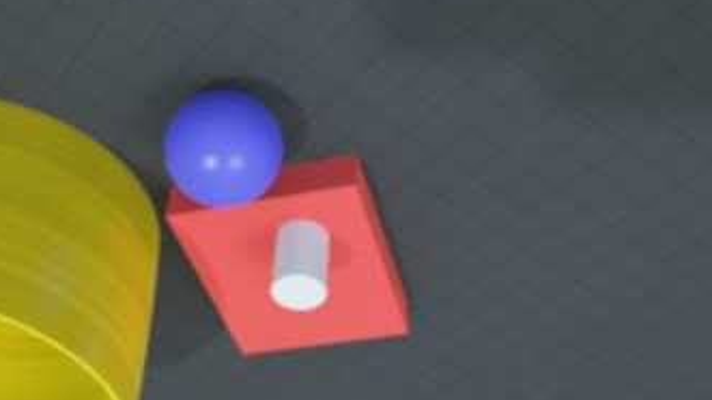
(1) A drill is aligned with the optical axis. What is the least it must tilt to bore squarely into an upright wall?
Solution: 44°.
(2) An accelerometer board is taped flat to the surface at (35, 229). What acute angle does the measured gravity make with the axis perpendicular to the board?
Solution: 88°.
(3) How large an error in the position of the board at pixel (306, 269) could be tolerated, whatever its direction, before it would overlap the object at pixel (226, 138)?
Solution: 10mm.
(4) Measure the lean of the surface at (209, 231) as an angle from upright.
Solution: 90°.
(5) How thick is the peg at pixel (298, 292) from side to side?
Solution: 16mm.
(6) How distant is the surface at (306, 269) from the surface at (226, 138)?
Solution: 50mm.
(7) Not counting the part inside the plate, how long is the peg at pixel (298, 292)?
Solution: 22mm.
